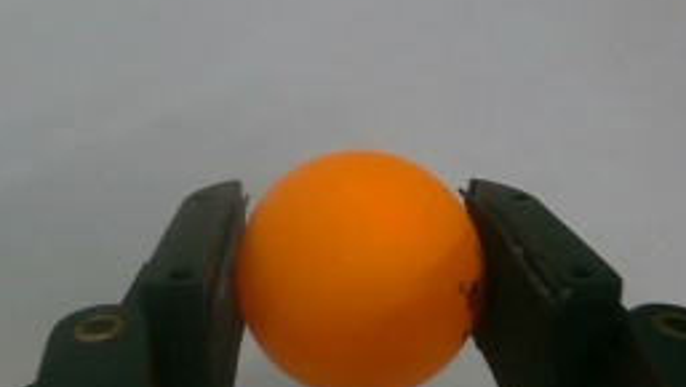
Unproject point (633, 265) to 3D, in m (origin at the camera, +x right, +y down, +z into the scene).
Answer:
(0.109, 0.027, 0.225)

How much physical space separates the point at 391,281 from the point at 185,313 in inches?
1.09

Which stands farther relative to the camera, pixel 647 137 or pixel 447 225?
pixel 647 137

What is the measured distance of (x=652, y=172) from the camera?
249 mm

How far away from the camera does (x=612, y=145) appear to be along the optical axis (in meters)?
0.25

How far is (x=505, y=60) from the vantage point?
25.1 cm

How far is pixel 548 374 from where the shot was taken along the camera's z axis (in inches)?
2.88

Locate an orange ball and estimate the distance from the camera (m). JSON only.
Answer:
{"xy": [356, 273], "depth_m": 0.079}

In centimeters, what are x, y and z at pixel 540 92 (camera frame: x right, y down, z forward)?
(8.2, -4.3, 24.9)

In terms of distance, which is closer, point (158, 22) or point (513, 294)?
point (513, 294)

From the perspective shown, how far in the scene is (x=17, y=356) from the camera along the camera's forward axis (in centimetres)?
14.8

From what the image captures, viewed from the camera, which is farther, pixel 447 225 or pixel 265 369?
pixel 265 369

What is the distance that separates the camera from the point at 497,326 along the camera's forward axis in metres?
0.09

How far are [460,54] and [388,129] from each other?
54 mm

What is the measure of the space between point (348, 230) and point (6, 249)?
4.91 inches

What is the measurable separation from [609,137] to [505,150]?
2.08 inches

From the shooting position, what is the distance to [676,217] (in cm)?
24.3

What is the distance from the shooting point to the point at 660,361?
63 millimetres
